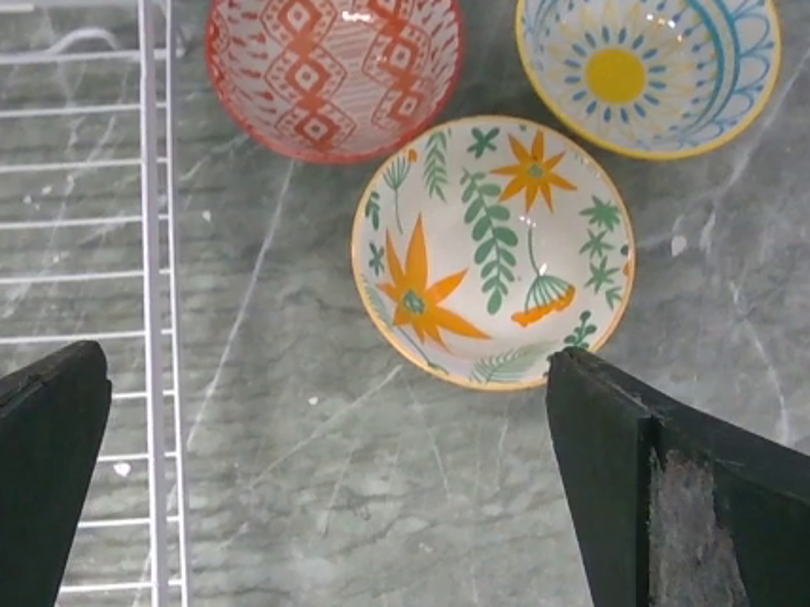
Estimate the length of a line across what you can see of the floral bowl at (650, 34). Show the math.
Actual size ≈ 12.1 cm
Edge pixels: (517, 35), (780, 35)
Apparent size = 780 − 517 = 263 px
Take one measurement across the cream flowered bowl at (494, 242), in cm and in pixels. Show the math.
Actual size ≈ 12.1 cm
Edge pixels: (376, 325), (608, 179)
Apparent size = √((608 − 376)² + (325 − 179)²) = 274 px
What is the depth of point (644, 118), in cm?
37.9
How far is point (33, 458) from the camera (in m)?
0.115
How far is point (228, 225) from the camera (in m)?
0.379
